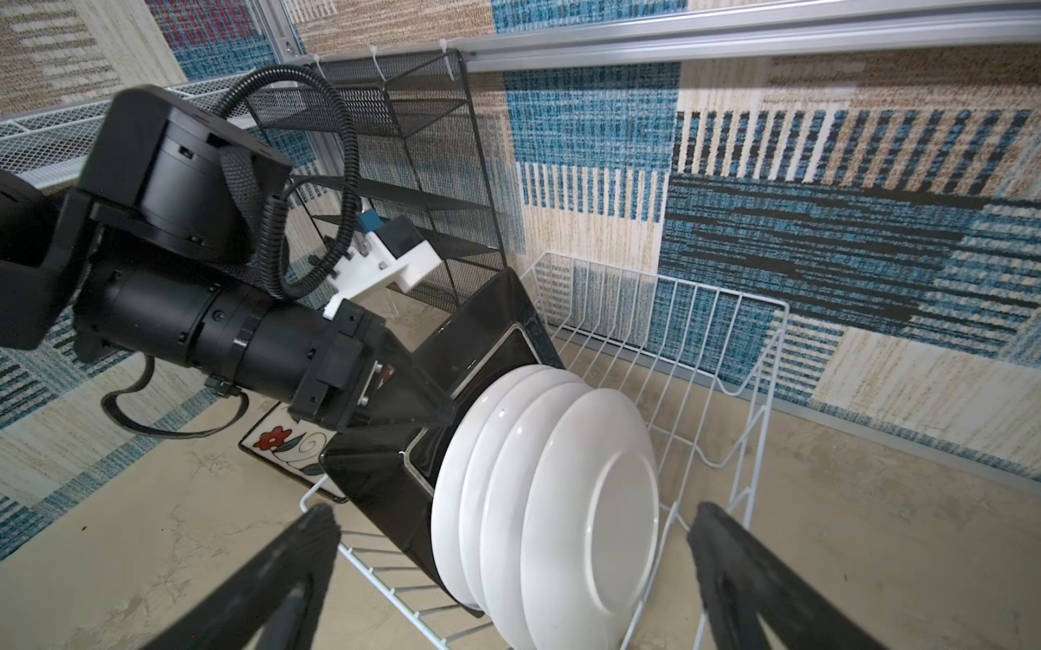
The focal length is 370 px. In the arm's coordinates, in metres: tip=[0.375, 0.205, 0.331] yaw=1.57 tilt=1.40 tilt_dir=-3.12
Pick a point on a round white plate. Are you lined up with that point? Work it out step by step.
Round white plate: pixel (591, 515)
Spot straight below the gripper: below the picture
Error right in the picture ≈ 0.035 m
Error up in the picture ≈ 0.081 m
Picture right, in the arm's axes = (cos(yaw), sin(yaw)) = (cos(1.57), sin(1.57)) = (0.001, 1.000)
Picture up, in the arm's axes = (-sin(yaw), cos(yaw)) = (-1.000, 0.001)
Move = error right · picture right + error up · picture up = 0.035 · (0.001, 1.000) + 0.081 · (-1.000, 0.001) = (-0.081, 0.035) m
New position = tip + move = (0.375, 0.205) + (-0.081, 0.035) = (0.294, 0.240) m
Length of the move = √((-0.081)² + 0.035²) = 0.088 m
Lined up (within 0.02 m)? 0.088 ≥ 0.02, so no
